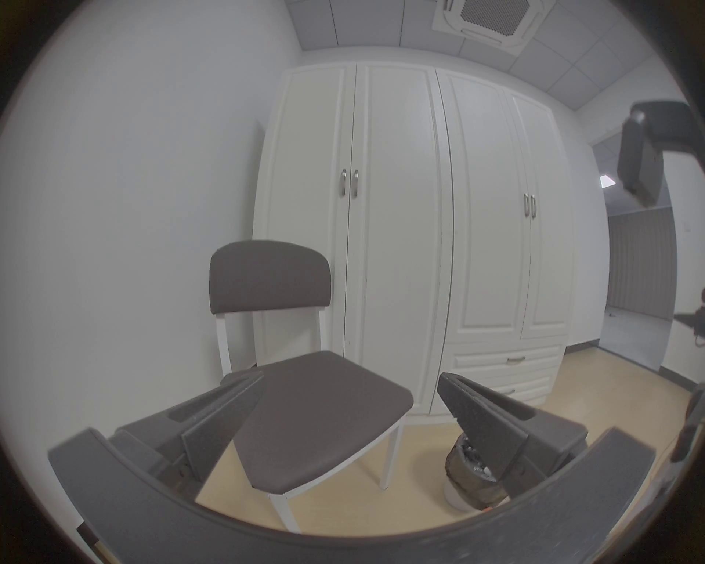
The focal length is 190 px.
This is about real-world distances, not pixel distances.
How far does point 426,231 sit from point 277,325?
69.0 centimetres

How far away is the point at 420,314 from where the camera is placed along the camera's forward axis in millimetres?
696

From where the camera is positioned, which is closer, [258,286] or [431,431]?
[258,286]

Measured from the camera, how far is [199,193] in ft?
1.960

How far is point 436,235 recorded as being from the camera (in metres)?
0.666

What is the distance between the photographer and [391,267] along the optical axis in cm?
68.9

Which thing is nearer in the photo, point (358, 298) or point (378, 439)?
point (378, 439)

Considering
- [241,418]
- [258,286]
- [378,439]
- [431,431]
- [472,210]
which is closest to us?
[241,418]

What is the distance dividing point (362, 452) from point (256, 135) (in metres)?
1.453

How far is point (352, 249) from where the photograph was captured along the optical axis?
69.3cm

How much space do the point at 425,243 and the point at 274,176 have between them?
0.660 meters

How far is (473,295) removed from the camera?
0.675 metres

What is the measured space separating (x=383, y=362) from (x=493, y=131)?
114.4cm

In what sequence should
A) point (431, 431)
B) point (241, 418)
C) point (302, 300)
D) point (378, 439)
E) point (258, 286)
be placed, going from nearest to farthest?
point (241, 418)
point (378, 439)
point (258, 286)
point (302, 300)
point (431, 431)

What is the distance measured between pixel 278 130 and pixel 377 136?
43.5cm

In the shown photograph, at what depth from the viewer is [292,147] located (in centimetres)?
67.3

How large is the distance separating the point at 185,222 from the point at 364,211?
682mm

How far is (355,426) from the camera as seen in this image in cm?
30.7

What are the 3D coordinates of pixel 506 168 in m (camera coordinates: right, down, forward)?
(0.678, -0.500, 0.611)

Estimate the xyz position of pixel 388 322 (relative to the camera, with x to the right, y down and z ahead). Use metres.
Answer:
(0.136, 0.153, 0.709)

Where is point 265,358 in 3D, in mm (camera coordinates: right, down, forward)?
(-382, 332, 756)

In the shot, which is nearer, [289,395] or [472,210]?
[289,395]

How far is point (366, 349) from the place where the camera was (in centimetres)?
72.5
